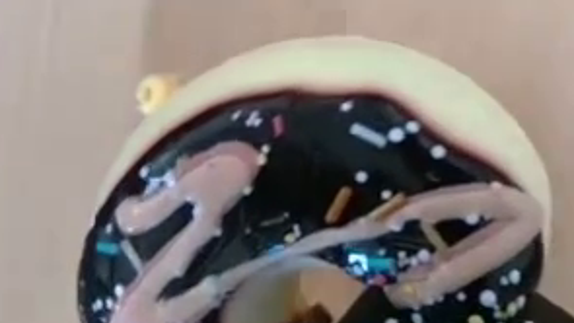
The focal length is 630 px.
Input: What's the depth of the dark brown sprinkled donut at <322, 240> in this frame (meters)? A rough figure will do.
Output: 0.08 m
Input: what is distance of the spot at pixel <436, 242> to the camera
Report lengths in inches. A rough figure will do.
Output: 3 in
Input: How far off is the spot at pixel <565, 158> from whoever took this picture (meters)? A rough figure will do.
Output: 0.13 m
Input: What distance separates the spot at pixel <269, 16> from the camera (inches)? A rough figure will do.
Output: 6 in
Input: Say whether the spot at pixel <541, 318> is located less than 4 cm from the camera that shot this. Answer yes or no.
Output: no
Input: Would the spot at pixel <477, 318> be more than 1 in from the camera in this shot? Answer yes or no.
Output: yes
